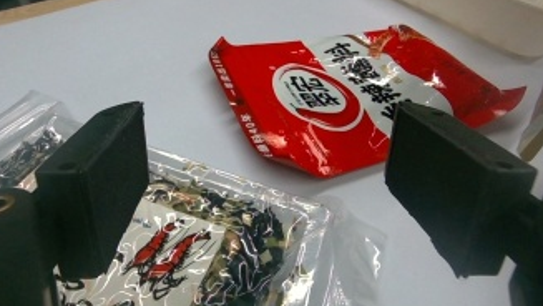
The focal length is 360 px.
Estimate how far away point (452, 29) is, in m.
0.40
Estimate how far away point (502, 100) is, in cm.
27.8
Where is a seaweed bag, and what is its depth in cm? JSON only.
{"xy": [314, 92], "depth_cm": 29.2}
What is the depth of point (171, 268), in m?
0.17
